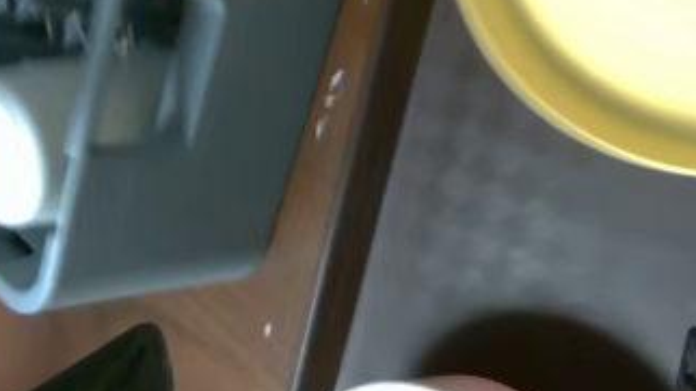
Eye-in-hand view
Of the two, the spot at [55, 271] and the spot at [301, 368], which one is farther back?
Answer:
the spot at [301, 368]
How far away from the viewer does the spot at [446, 89] sit, in inches?
Answer:
approximately 10 in
Please verify whether the lens is less than 7 in from the spot at [411, 104]. Answer yes or no.
Answer:
no
Camera-to-spot at [496, 344] range, in inches?
Answer:
approximately 10 in
